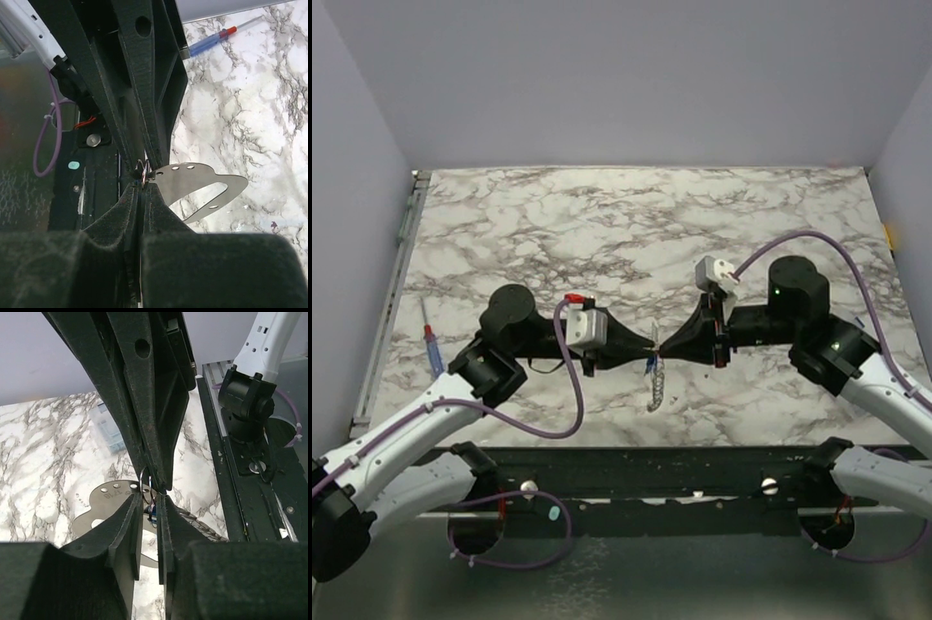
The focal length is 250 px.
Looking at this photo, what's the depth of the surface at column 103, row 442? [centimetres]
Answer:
Somewhere near 59.0 cm.
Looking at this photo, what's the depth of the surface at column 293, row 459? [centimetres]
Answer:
Somewhere near 46.3 cm.
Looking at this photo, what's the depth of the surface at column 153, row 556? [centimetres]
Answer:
Somewhere near 39.4 cm.
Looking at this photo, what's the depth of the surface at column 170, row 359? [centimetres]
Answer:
Somewhere near 16.0 cm.
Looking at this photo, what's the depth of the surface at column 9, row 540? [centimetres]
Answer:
Somewhere near 46.0 cm.
